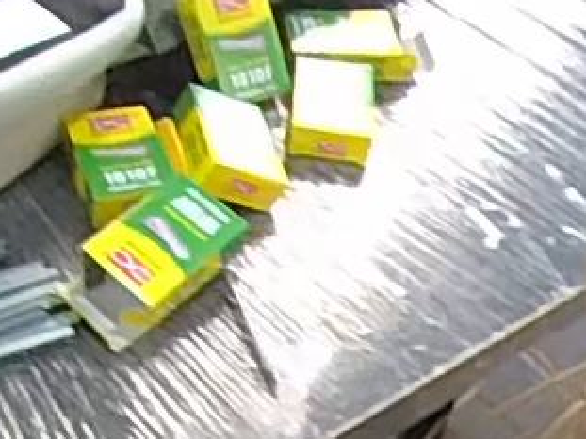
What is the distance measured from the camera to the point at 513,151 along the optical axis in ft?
3.57

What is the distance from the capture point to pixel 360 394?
82.7cm

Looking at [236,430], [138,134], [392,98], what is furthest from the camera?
[392,98]

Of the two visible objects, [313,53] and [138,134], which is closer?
[138,134]

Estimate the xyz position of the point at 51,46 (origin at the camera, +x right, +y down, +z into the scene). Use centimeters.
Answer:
(-19.8, -14.2, 89.9)

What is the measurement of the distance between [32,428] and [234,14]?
0.45 meters

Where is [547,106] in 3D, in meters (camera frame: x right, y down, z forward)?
(0.258, -0.115, 1.138)

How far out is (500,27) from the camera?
1.25m

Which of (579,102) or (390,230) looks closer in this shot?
(390,230)

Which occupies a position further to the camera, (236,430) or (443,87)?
(443,87)

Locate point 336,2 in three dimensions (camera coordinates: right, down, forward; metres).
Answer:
(0.045, -0.228, 1.171)

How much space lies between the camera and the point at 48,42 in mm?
896

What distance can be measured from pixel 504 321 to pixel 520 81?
0.34m

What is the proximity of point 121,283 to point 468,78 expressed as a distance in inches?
18.96

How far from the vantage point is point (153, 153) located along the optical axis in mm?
950

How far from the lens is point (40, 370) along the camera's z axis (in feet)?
2.62

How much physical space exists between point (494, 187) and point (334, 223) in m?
0.17

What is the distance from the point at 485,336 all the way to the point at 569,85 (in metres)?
0.38

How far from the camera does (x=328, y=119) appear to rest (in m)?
1.08

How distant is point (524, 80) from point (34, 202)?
0.53 m

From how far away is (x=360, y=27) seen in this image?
1.16 m

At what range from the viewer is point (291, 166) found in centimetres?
100.6

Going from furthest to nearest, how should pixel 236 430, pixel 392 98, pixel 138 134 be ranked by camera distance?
pixel 392 98 → pixel 138 134 → pixel 236 430
